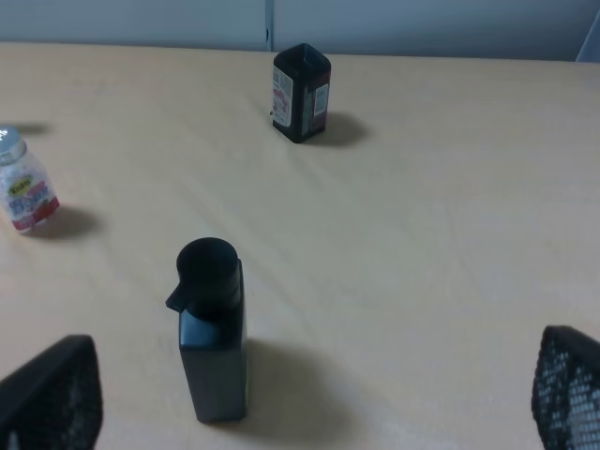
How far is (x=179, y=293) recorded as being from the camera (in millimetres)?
292

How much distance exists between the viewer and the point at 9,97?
58.9 centimetres

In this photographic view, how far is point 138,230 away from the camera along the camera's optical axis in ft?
1.592

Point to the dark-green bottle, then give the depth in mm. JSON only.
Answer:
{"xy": [212, 329], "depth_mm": 313}

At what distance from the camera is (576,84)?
0.653 meters

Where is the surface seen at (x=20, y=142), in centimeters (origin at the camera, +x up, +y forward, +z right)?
(6.3, 43.4, -21.2)

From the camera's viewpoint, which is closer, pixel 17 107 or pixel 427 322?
pixel 427 322

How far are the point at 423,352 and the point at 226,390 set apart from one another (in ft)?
0.507

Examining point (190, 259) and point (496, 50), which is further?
point (496, 50)

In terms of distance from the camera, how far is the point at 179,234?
19.06 inches

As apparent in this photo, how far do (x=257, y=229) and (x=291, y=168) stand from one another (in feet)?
0.267

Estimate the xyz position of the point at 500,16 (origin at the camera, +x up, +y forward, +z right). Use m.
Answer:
(0.242, 0.668, 0.229)

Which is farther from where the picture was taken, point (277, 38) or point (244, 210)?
point (277, 38)

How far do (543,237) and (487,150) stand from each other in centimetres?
11.4

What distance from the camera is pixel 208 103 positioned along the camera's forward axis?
59.8cm

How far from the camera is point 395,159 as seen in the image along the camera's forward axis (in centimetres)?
55.7

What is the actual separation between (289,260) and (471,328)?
0.152 meters

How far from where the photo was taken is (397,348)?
16.75 inches
